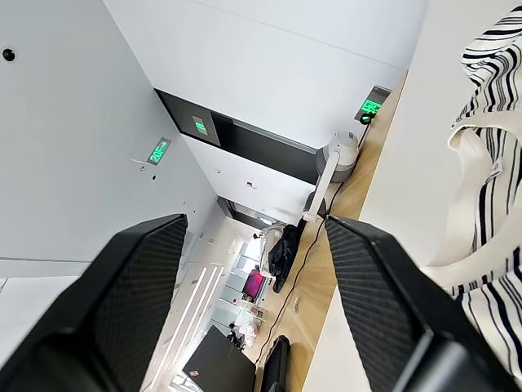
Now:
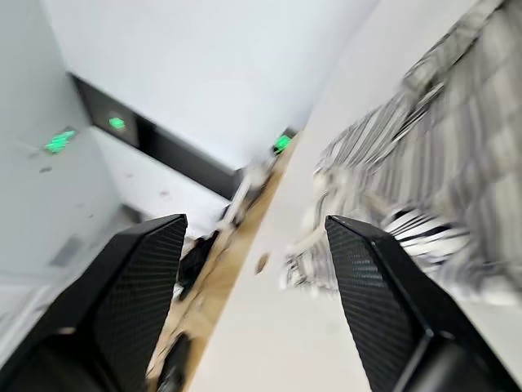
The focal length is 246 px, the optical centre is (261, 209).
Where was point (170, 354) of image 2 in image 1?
[269, 362]
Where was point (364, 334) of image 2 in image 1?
on the gripper
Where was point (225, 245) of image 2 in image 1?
[316, 237]
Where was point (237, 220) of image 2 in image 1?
[325, 208]
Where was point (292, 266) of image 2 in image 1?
hidden
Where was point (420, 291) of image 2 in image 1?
on the gripper
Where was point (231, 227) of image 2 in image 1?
[319, 217]
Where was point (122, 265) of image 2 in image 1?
on the gripper
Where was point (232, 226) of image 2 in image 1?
[320, 215]
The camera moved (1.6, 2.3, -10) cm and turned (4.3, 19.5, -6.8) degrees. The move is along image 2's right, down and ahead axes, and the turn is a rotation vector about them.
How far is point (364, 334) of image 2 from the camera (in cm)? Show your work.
Match in image 1: it moves with the camera, so can't triangulate
Estimated depth: about 7.4 cm
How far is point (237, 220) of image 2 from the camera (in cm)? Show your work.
Match in image 1: (325, 208)
Lens distortion: small
Without the rotation = (325, 208) rotated by (-4.3, -19.5, 6.8) degrees = (239, 229)
Parallax in y = 229 - 220 = 9 px, too small to triangulate
Estimated depth: about 90.4 cm
